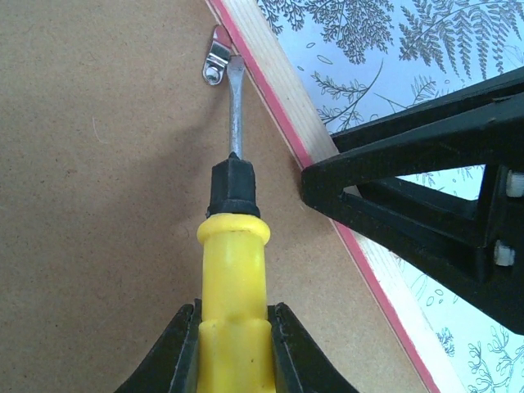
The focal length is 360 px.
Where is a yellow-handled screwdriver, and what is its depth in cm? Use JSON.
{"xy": [237, 362], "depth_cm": 7.1}
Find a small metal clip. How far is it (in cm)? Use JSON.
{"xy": [219, 49], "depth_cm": 12.7}
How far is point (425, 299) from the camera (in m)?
0.179
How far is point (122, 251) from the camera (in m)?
0.104
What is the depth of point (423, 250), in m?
0.112
